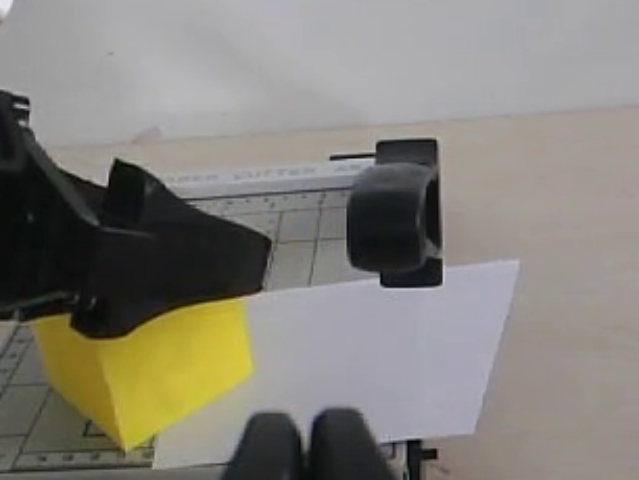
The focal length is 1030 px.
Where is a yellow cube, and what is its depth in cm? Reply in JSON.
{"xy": [134, 382], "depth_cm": 37.3}
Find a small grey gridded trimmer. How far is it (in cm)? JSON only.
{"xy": [28, 470], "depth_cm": 38.2}
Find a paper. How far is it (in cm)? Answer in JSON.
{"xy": [404, 357], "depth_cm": 39.8}
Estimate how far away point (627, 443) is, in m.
0.406
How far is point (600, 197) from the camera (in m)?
0.578
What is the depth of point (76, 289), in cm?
31.1
